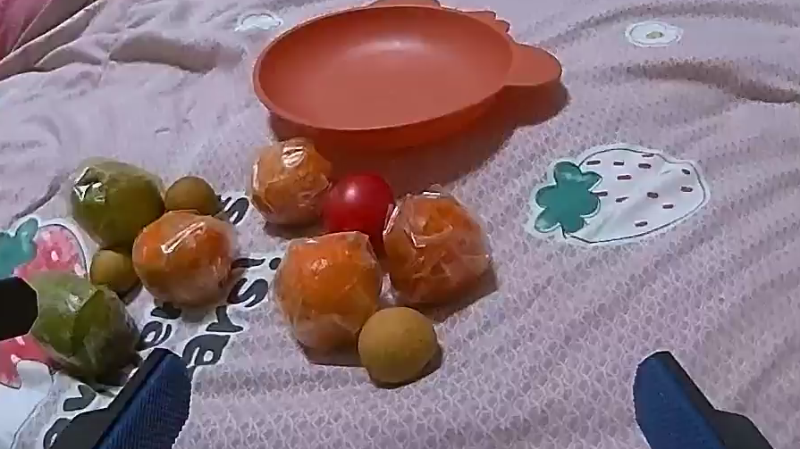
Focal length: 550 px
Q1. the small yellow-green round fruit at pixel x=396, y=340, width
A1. around 0.025 metres

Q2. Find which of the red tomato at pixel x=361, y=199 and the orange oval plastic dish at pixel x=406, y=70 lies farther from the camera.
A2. the orange oval plastic dish

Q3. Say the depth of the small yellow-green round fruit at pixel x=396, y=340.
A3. around 0.172 metres

